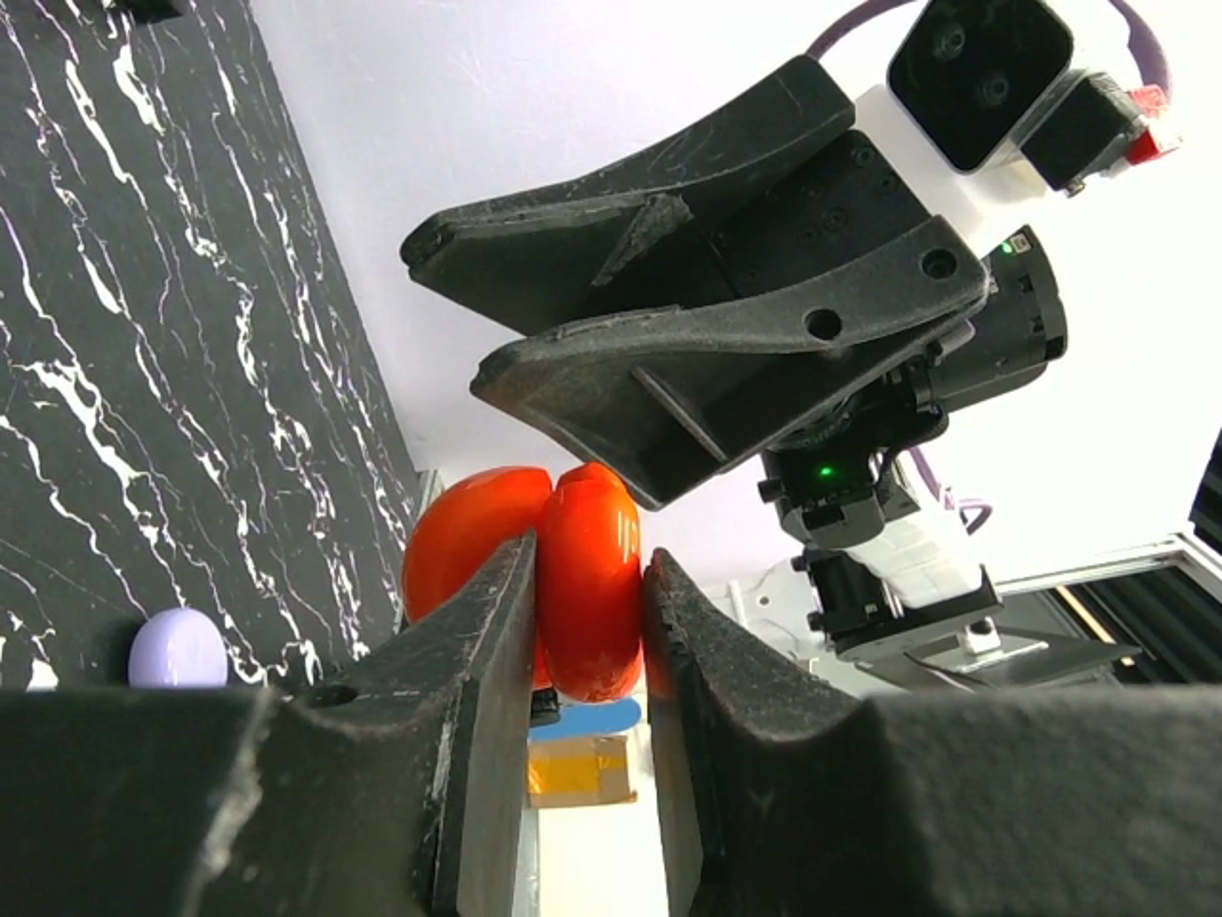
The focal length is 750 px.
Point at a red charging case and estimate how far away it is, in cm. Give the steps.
Location: (468, 537)
Opposite edges: (403, 583), (535, 468)
Span in pixels = √((535 - 403)² + (583 - 468)²) = 175 px
True span ≈ 3.7 cm
Depth = focal length · true span / span in pixels = 750 · 3.7 / 175 = 15.9 cm
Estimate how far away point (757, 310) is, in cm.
16.6
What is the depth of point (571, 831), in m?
1.091
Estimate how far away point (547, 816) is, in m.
1.099
